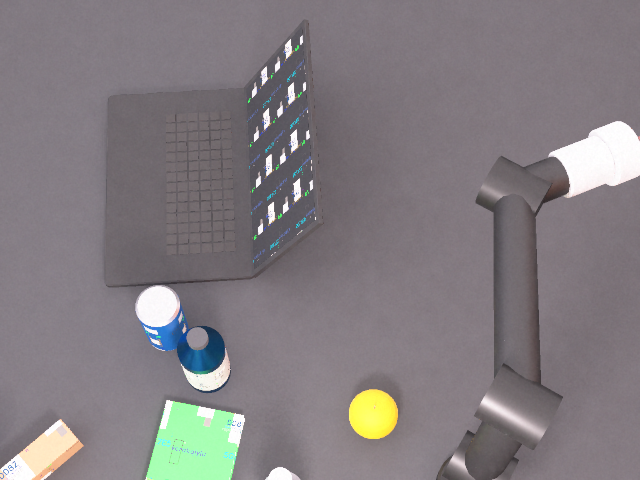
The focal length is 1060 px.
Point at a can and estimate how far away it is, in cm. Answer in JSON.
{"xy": [161, 316], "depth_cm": 155.6}
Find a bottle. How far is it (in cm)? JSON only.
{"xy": [204, 359], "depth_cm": 151.9}
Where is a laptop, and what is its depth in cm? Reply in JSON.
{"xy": [213, 176], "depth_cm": 177.2}
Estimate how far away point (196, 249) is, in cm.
171.8
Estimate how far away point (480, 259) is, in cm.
172.4
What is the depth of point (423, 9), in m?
1.924
